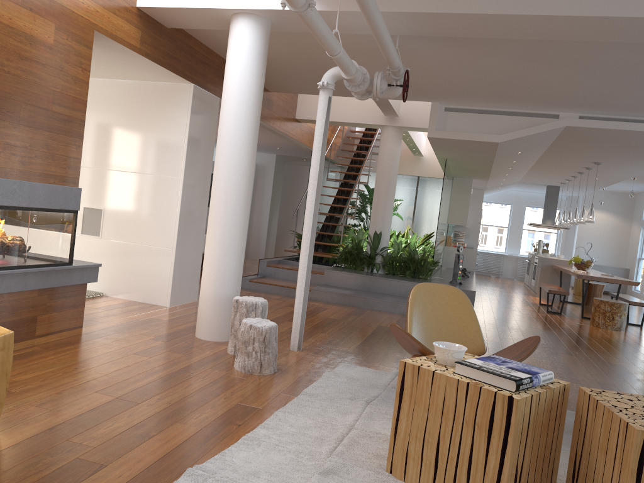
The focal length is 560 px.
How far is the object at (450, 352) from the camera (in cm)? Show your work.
Edge pixels: (434, 348), (467, 348)
Real span ≈ 14.7 cm
Apparent span = 467 - 434 = 33 px
Depth = focal length · real span / apparent span = 560 · 14.7 / 33 = 249.5 cm
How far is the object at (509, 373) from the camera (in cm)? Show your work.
Edge pixels: (459, 361), (543, 384)
Real span ≈ 36.6 cm
Apparent span = √((543 - 459)² + (384 - 361)²) = 87 px
Depth = focal length · real span / apparent span = 560 · 36.6 / 87 = 235.6 cm
